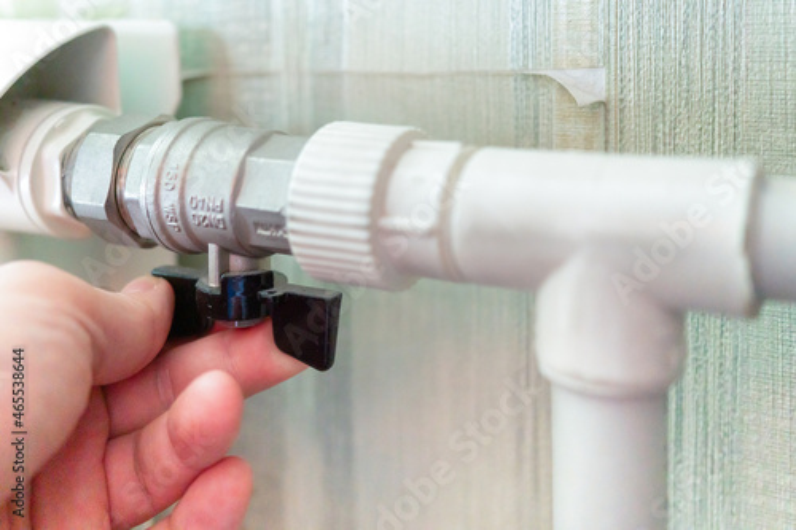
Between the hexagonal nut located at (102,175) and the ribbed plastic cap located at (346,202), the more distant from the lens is the hexagonal nut.
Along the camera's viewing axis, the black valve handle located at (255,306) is three hundred fourteen millimetres out.
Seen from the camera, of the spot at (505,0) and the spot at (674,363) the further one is the spot at (505,0).
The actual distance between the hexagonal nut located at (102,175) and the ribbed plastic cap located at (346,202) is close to eighty-seven millimetres.
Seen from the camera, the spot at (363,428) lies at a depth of three hundred seventy-seven millimetres.
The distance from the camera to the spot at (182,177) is two hundred ninety-four millimetres.
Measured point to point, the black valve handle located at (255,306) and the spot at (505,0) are one hundred seventeen millimetres apart.
